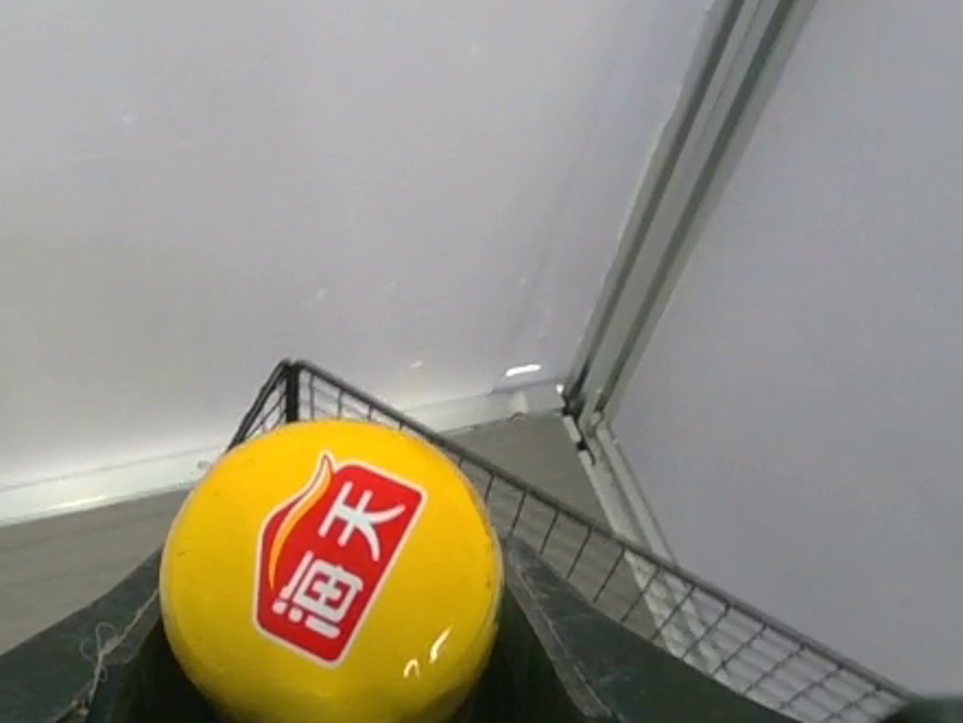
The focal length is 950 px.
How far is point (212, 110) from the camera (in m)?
0.420
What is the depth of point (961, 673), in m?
0.413
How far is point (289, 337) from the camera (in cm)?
55.9
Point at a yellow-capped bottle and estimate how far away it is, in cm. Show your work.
Position in the image: (333, 564)
Opposite edges: (186, 673), (479, 673)
Span in the image = 479 - 186 = 293 px
Real span ≈ 3.1 cm
Distance = focal length * real span / span in the image = 950 * 3.1 / 293 = 10.1 cm
